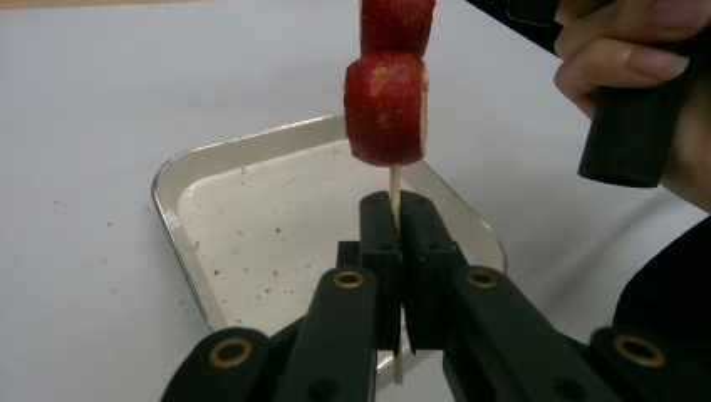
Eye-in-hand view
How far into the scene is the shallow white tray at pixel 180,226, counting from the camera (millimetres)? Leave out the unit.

185

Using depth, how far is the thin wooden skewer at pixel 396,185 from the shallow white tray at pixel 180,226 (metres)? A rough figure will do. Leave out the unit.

0.14

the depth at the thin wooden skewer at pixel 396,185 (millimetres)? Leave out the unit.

93

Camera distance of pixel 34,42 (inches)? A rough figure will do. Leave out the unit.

11

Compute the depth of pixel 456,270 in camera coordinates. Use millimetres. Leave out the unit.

72

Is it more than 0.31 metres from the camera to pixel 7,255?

No.

